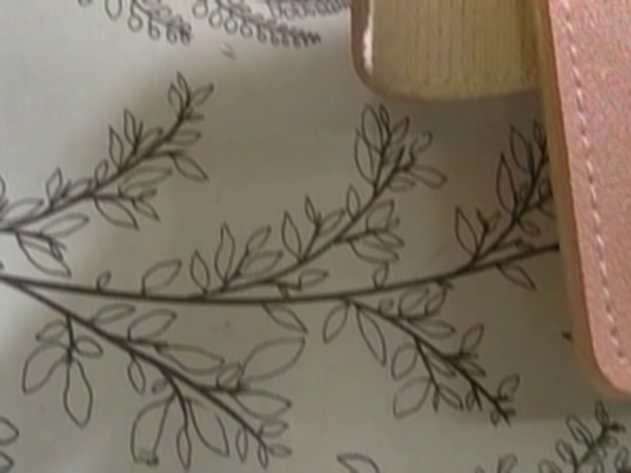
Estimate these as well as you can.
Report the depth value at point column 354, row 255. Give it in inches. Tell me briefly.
The camera is 4.5 inches from point column 354, row 255.
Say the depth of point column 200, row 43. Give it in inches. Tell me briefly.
It's roughly 4.6 inches from the lens.
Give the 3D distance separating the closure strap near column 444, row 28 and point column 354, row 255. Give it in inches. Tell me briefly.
About 1.5 inches.
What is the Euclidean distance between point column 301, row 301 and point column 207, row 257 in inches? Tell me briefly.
0.5 inches
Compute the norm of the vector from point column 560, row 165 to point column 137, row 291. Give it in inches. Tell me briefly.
Around 2.2 inches.
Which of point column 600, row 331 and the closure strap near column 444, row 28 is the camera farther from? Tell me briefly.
The closure strap near column 444, row 28.
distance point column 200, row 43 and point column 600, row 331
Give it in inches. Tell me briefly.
Just about 2.6 inches.
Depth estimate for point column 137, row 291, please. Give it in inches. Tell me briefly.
4.2 inches or so.
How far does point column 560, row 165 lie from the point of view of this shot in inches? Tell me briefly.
4.1 inches from the camera.
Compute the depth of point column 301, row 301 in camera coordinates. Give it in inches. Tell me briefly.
I'd say 4.4 inches.
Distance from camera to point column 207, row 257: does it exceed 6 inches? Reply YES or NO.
NO.
